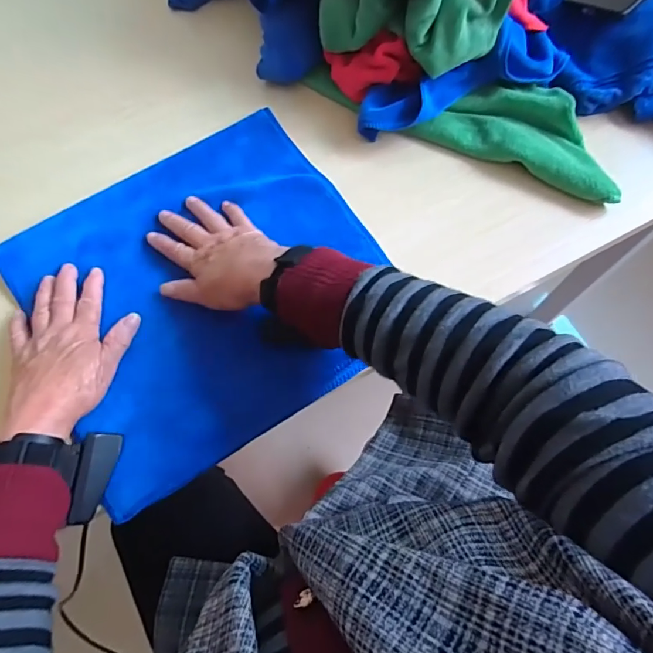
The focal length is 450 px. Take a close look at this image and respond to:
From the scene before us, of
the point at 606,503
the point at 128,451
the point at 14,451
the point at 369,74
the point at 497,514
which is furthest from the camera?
the point at 369,74

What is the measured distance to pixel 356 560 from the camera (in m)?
0.22

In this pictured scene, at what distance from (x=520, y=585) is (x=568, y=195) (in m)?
0.43

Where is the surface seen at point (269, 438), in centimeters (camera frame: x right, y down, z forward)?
(-14.7, 28.8, 118.2)

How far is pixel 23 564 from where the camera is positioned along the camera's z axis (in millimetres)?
301

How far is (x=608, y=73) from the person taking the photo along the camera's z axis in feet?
1.71

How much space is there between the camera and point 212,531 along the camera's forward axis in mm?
644

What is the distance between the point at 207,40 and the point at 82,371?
0.50 m

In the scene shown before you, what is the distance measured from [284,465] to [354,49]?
96.3 centimetres

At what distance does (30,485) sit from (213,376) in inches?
6.22

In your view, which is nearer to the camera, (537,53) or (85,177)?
(537,53)

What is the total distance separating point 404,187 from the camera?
0.51m

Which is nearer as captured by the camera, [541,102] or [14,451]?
[14,451]

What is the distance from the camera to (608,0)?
20.93 inches

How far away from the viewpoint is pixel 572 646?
14.8 centimetres

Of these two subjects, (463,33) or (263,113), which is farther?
(263,113)

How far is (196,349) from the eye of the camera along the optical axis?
0.43 metres

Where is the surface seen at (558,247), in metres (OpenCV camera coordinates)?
(0.240, -0.082, 0.461)

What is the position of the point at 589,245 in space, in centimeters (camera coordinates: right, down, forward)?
(26.7, -8.3, 45.3)

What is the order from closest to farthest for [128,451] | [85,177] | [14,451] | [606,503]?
[606,503] → [14,451] → [128,451] → [85,177]

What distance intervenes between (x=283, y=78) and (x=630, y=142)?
16.56 inches

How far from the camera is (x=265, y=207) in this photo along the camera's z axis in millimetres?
481

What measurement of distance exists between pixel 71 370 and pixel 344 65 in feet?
1.41
